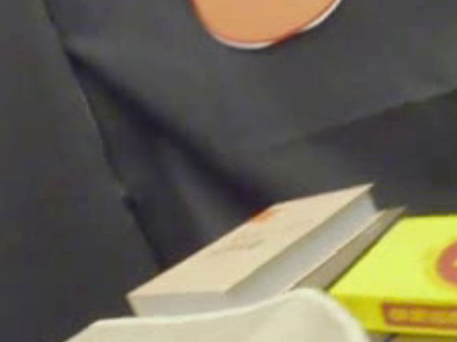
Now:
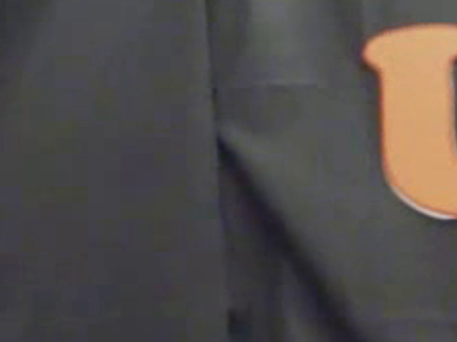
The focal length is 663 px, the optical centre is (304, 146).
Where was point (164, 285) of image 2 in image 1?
[67, 187]
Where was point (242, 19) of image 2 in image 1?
out of view
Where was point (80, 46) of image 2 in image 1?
out of view
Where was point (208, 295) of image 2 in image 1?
[110, 187]
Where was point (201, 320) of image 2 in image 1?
[113, 210]
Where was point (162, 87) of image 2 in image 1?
[5, 22]
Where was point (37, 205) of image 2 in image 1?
out of view
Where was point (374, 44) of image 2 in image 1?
out of view
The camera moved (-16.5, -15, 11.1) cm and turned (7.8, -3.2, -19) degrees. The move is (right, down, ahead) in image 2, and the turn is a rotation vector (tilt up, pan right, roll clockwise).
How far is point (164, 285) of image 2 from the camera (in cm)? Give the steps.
Match in image 1: (67, 187)
Lens distortion: too large to triangulate
Depth: about 100.7 cm
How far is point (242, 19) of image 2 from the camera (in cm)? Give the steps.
Match in image 1: out of view, so can't triangulate
Depth: about 110.4 cm
